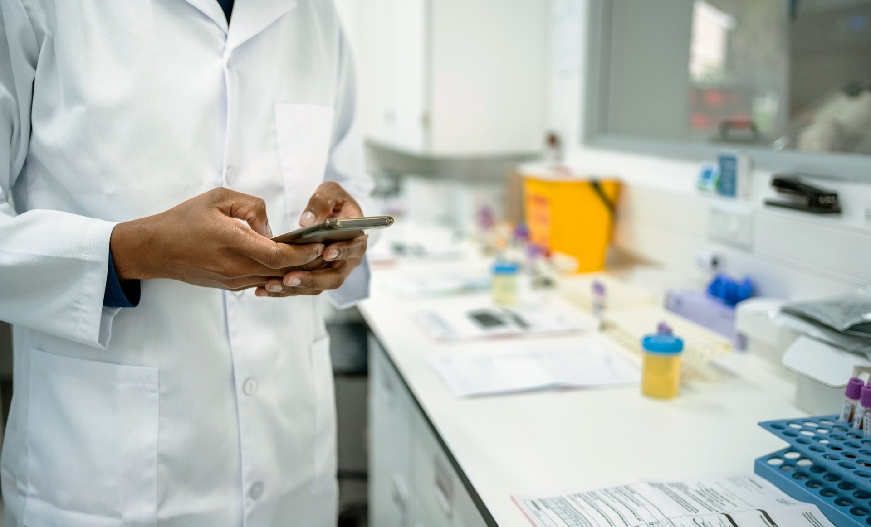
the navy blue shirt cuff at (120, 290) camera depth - 3 feet
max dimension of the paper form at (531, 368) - 1 foot
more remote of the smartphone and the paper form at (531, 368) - the paper form
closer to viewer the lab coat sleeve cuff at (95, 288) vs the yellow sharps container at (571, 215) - the lab coat sleeve cuff
